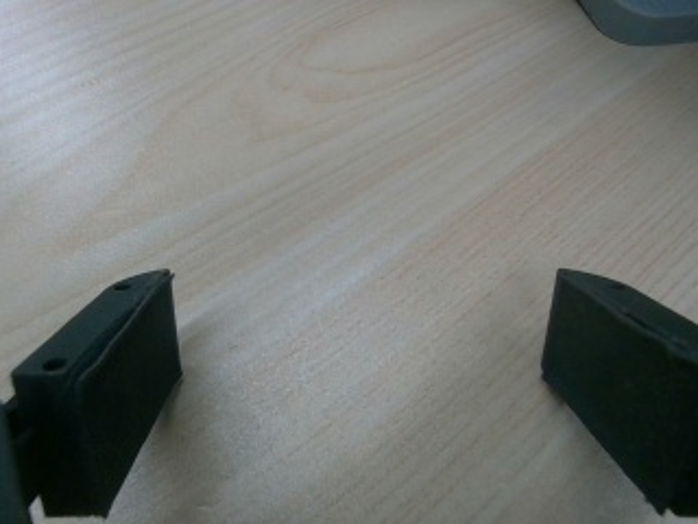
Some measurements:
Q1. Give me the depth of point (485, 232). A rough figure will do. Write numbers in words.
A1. five inches

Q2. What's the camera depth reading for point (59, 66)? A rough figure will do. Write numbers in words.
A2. six inches

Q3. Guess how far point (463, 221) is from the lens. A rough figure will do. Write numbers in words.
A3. five inches

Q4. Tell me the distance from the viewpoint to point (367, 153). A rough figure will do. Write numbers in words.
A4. five inches

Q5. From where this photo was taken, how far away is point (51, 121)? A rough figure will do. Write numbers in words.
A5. five inches

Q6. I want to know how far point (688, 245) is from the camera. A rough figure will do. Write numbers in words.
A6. five inches

